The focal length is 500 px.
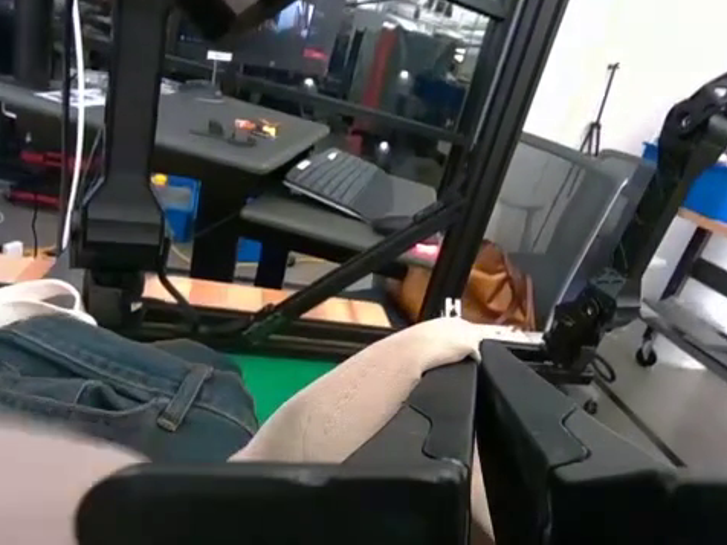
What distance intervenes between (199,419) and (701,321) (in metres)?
3.102

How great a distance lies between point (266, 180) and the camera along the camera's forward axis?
0.863 metres

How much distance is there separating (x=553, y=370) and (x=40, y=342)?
0.642 meters

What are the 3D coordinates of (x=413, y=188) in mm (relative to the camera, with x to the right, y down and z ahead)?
(122, -203, 1195)

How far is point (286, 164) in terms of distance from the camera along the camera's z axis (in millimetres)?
912

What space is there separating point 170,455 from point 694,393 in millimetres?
3219

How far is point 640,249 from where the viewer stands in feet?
2.077

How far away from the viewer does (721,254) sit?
280.7 centimetres

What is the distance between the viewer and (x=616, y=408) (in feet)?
7.843

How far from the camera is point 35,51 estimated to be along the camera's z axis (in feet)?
2.746

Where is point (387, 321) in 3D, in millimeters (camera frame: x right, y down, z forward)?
(36, 72, 730)

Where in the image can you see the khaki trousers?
(417,373)

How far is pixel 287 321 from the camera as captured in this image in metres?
0.580

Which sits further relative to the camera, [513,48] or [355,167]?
[355,167]

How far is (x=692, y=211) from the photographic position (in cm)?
221.0

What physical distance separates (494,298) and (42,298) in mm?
1077

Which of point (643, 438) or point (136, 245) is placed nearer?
point (136, 245)

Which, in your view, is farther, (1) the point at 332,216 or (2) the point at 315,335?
(1) the point at 332,216
